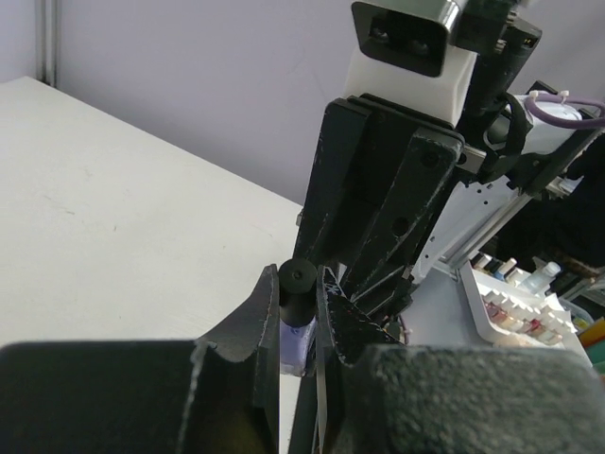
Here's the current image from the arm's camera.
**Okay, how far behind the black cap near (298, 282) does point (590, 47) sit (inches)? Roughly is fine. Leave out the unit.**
19

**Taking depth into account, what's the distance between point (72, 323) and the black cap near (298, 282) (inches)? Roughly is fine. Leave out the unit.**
17

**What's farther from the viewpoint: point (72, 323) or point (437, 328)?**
point (437, 328)

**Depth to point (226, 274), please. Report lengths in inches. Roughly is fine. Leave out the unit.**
24

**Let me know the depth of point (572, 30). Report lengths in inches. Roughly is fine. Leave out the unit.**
24

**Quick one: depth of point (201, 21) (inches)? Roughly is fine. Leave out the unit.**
27

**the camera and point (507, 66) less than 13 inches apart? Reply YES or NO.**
YES

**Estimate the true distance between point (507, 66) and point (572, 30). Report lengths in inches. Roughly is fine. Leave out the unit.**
23

